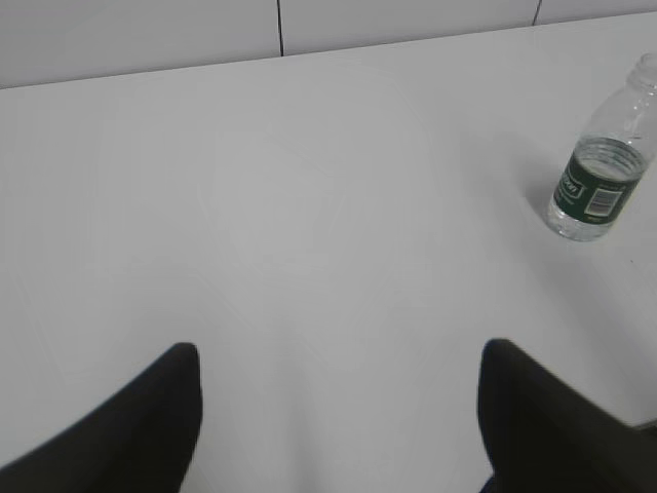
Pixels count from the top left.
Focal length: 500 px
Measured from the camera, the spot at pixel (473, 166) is fifty-two centimetres away.
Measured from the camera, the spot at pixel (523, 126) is fifty-seven centimetres away.
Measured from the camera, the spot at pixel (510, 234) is forty-six centimetres away.
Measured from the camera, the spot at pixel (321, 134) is fifty-six centimetres away.
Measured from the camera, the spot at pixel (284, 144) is fifty-five centimetres away.
